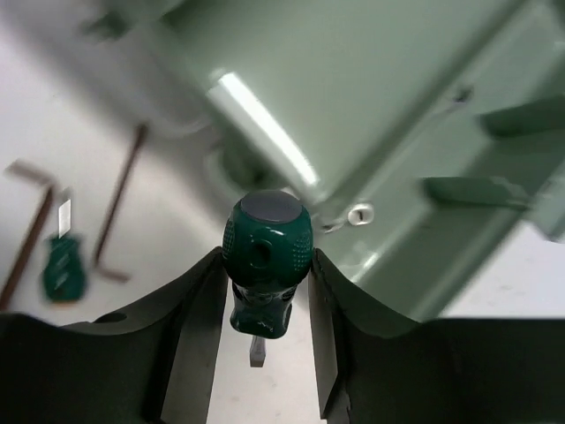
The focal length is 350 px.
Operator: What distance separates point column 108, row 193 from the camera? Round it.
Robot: Approximately 0.31 metres.
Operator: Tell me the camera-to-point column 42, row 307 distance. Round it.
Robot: Approximately 0.31 metres.
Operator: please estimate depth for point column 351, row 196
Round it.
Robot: Approximately 0.35 metres.
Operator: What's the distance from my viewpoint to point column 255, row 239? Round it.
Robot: Approximately 0.12 metres.
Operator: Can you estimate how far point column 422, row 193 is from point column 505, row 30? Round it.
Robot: Approximately 0.20 metres.
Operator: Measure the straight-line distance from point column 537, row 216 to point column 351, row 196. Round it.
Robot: Approximately 0.16 metres.
